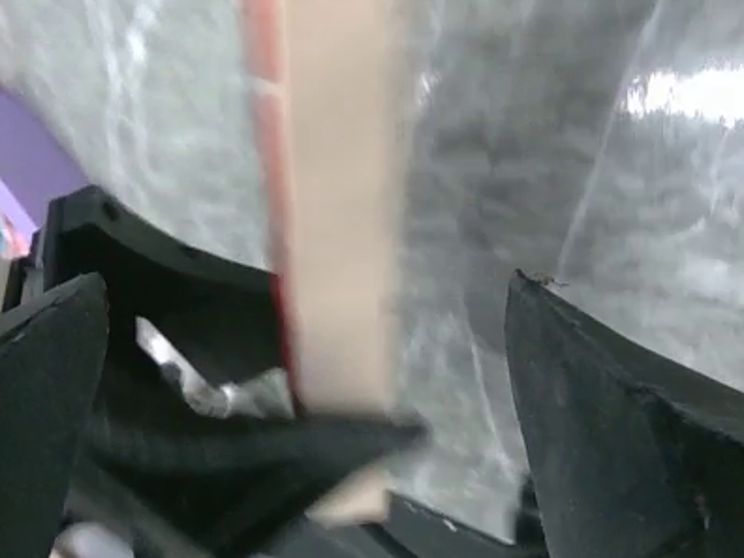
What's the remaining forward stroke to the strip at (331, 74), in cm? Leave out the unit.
4.8

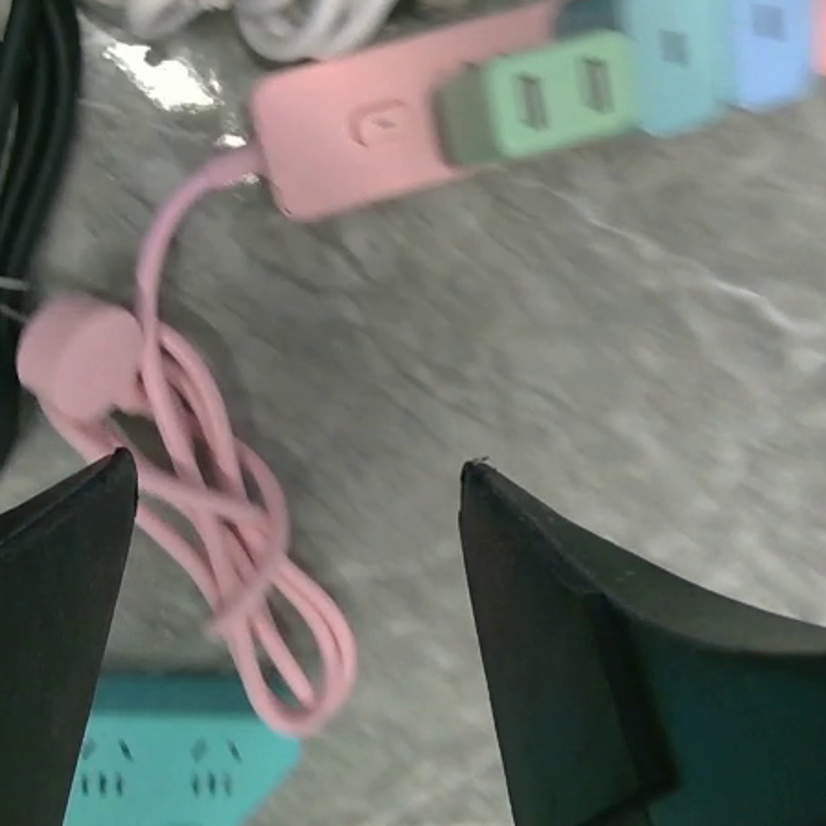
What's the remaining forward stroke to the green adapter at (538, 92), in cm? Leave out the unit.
9.2

